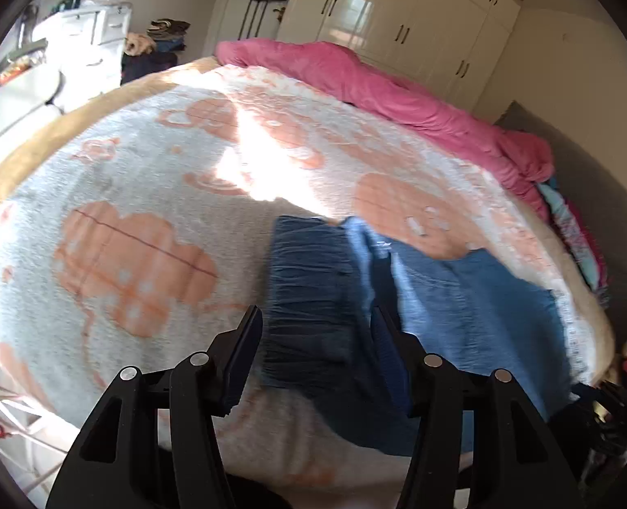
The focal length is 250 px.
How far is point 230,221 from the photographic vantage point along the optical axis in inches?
7.72

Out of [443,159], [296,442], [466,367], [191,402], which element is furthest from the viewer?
[443,159]

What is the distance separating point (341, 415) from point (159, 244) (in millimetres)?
163

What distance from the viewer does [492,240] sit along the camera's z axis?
373 mm

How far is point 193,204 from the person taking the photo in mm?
195

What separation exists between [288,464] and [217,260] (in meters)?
0.142

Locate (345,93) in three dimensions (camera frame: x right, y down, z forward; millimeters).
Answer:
(102, -517, 684)

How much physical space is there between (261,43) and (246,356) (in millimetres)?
929

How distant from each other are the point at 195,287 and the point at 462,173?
724 millimetres

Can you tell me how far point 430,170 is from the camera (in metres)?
0.485

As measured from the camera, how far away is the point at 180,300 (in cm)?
14.0

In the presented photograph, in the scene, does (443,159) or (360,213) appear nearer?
(360,213)

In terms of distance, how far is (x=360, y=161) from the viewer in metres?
0.368

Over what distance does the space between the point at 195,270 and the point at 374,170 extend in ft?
1.006

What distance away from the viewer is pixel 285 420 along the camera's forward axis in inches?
4.79

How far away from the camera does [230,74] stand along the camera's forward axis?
0.504 metres

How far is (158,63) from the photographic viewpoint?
96.0cm

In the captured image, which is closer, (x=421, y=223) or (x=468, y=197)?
(x=421, y=223)

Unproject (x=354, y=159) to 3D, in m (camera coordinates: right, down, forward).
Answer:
(0.063, -0.147, 0.367)

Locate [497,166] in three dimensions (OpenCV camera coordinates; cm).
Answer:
(76.1, -36.3, 78.8)

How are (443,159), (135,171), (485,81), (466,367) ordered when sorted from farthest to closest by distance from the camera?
1. (485,81)
2. (443,159)
3. (135,171)
4. (466,367)

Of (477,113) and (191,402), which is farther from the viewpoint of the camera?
(477,113)

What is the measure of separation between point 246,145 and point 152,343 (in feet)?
0.841
